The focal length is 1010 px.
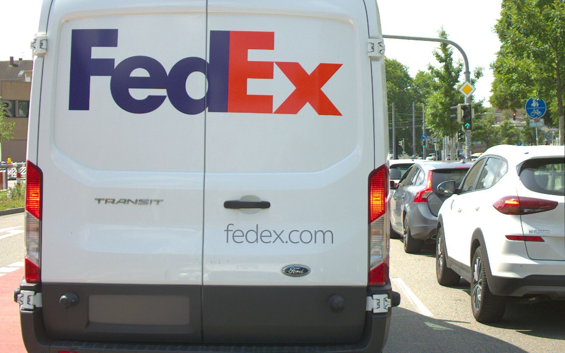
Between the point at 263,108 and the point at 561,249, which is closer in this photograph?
the point at 263,108

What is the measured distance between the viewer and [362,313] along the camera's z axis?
5.13 m

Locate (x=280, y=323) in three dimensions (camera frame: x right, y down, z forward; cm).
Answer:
(0, 76, 510)

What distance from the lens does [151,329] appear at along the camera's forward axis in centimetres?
512

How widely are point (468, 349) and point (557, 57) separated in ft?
41.9

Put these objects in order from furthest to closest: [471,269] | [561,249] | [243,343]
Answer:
1. [471,269]
2. [561,249]
3. [243,343]

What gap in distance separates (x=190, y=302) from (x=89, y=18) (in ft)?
5.14

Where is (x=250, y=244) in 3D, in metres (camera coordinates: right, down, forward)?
(-0.15, 0.36, 5.10)

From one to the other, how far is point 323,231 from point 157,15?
1409mm

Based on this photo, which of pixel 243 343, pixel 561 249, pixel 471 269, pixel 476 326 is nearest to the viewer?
pixel 243 343

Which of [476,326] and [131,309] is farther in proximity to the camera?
[476,326]

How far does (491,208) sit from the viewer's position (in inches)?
367

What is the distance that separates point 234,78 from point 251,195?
609 mm

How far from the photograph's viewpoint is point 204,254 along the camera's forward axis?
516cm

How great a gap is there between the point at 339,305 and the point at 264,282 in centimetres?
39

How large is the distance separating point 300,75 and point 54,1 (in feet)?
4.46

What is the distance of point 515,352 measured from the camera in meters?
8.07

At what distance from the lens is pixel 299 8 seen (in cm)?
527

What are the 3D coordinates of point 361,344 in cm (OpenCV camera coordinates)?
(41, 86, 507)

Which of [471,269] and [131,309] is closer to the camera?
[131,309]

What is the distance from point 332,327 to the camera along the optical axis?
512cm

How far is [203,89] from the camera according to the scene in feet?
17.1

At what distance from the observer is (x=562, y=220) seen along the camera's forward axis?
8474 mm
